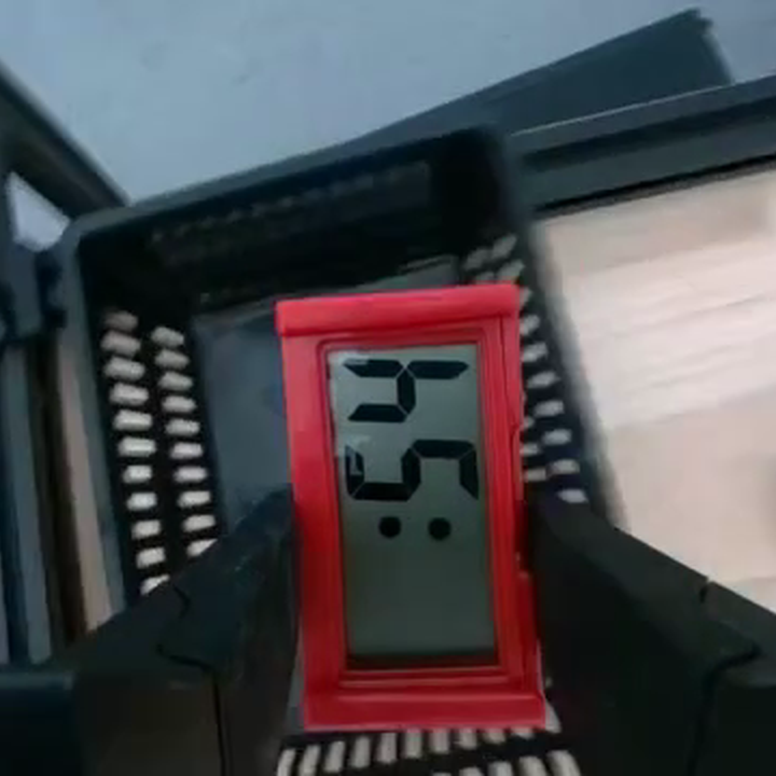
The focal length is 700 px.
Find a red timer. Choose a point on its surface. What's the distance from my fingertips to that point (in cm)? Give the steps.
Where the fingertips would meet: pixel (408, 516), depth ≈ 11.0 cm
Red timer: pixel (404, 358), depth ≈ 9.9 cm
Ahead = object depth - fingertip depth = 9.9 - 11.0 = -1.1 cm
Right of the fingertips ≈ -0.2 cm
Down from the fingertips ≈ -2.4 cm
Distance = √(ahead² + right² + down²) = √((-1.1)² + (-0.2)² + (-2.4)²) = 2.6 cm
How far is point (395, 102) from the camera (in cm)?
112.2
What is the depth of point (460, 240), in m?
0.195
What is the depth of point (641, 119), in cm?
19.1
